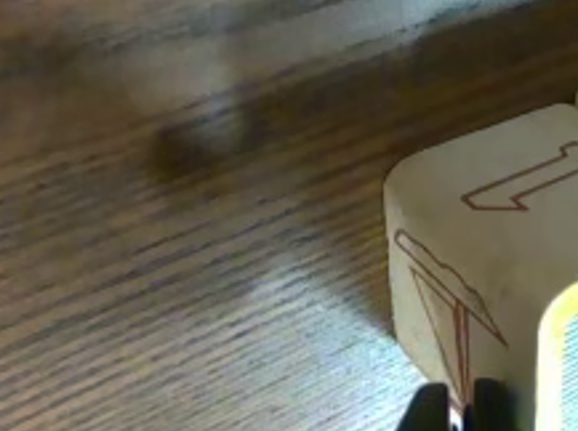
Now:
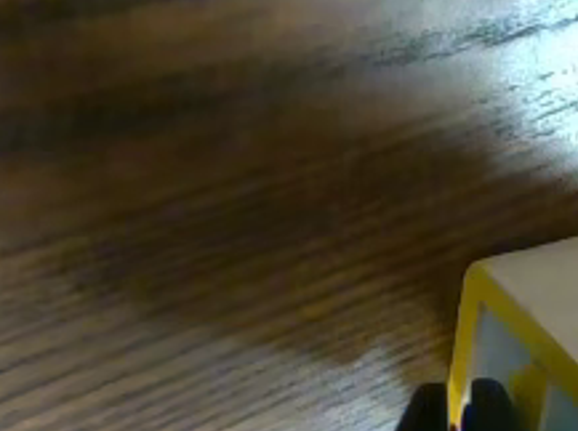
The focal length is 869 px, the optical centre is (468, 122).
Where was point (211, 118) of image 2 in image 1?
out of view
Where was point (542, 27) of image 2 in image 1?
out of view
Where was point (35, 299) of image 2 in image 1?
out of view
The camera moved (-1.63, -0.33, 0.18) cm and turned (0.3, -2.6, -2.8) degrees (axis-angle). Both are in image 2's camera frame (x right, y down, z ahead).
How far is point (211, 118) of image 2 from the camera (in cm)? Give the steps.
In image 1: out of view, so can't triangulate
Depth ≈ 7.7 cm
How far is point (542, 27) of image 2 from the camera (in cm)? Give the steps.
In image 1: out of view, so can't triangulate
Depth ≈ 9.2 cm
